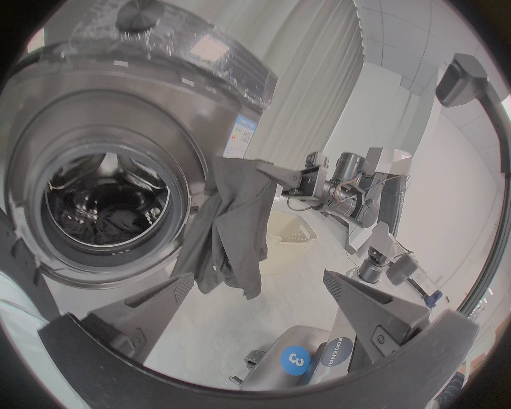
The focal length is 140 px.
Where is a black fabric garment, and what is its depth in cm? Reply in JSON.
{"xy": [224, 247], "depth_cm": 20.3}
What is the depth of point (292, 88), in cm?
79.6
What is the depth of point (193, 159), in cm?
24.7
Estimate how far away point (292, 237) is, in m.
0.907
